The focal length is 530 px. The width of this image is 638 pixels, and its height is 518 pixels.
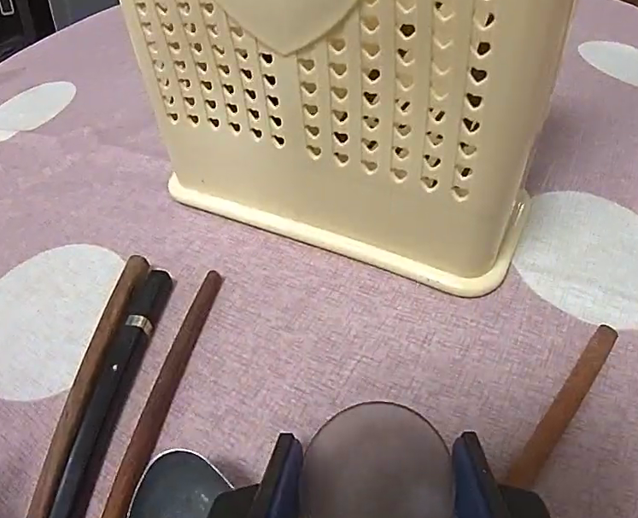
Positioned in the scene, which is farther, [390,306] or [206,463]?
[390,306]

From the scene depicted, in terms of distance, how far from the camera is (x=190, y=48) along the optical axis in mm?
147

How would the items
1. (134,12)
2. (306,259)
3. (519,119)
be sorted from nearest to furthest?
1. (519,119)
2. (134,12)
3. (306,259)

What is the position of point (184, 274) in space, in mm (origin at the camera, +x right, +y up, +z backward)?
(-46, -5, -175)

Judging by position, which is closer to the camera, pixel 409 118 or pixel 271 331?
pixel 409 118

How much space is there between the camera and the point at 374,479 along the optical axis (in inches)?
4.29

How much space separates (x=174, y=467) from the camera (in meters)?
0.12

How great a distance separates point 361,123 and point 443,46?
1.34 inches

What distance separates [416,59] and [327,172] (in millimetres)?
50

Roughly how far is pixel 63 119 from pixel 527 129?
25.1 centimetres

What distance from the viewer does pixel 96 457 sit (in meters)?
0.13

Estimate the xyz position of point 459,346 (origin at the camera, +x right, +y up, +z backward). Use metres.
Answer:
(0.041, -0.025, -0.147)

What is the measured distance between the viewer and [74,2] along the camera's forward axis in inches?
28.96

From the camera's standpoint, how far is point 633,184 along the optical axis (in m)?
0.20

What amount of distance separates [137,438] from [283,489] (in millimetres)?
54

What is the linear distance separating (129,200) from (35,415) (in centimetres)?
9.7

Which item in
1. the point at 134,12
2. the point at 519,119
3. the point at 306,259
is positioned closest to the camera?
the point at 519,119

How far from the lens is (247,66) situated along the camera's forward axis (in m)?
0.14

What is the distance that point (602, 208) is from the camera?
0.19 m

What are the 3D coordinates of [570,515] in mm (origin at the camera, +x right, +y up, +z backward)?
(61, -63, -108)

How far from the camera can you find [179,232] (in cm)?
19.0

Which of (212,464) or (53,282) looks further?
(53,282)

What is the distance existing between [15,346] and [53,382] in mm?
26
